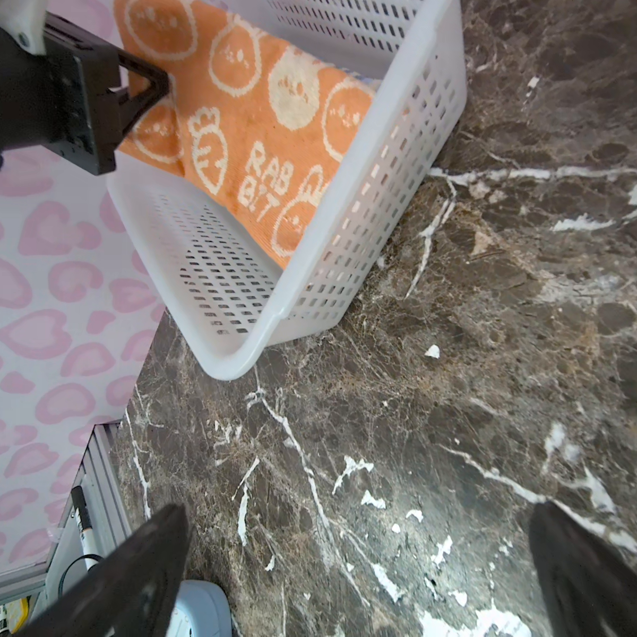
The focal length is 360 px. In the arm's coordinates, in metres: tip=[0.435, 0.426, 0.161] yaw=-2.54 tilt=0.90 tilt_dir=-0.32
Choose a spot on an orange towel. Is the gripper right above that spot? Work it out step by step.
Orange towel: pixel (255, 125)
Where the gripper would land: (506, 454)
Gap right in the picture ≈ -0.149 m
Gap up in the picture ≈ 0.231 m
Picture right, in the arm's axes = (cos(yaw), sin(yaw)) = (cos(-2.54), sin(-2.54)) = (-0.824, -0.566)
Picture up, in the arm's axes = (-sin(yaw), cos(yaw)) = (0.566, -0.824)
Move = gap right · picture right + gap up · picture up = -0.149 · (-0.824, -0.566) + 0.231 · (0.566, -0.824) = (0.254, -0.106) m
Target = tip + move = (0.435, 0.426) + (0.254, -0.106) = (0.689, 0.320) m
Distance to move = √(0.254² + (-0.106)²) = 0.275 m
Lined up (within 0.02 m)? 0.275 ≥ 0.02, so no
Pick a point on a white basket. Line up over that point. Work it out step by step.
White basket: pixel (240, 306)
Where the gripper would land: (506, 454)
Gap right in the picture ≈ -0.170 m
Gap up in the picture ≈ 0.097 m
Picture right, in the arm's axes = (cos(yaw), sin(yaw)) = (cos(-2.54), sin(-2.54)) = (-0.824, -0.566)
Picture up, in the arm's axes = (-sin(yaw), cos(yaw)) = (0.566, -0.824)
Move = gap right · picture right + gap up · picture up = -0.170 · (-0.824, -0.566) + 0.097 · (0.566, -0.824) = (0.195, 0.016) m
Target = tip + move = (0.435, 0.426) + (0.195, 0.016) = (0.630, 0.442) m
Distance to move = √(0.195² + 0.016²) = 0.196 m
Lined up to begin with (within 0.02 m)? 0.196 ≥ 0.02, so no
